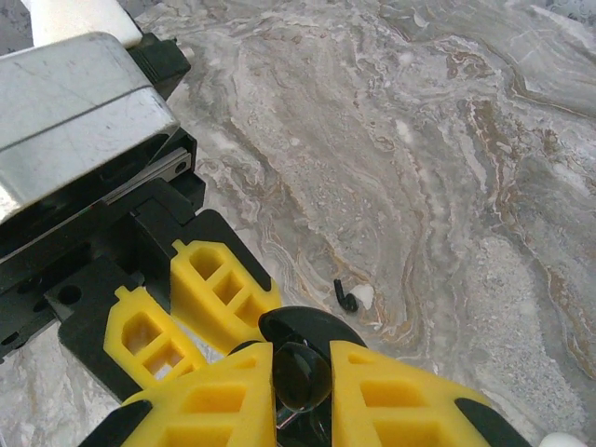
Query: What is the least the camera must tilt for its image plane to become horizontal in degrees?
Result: 28
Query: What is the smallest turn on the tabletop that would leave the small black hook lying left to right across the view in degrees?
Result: 55
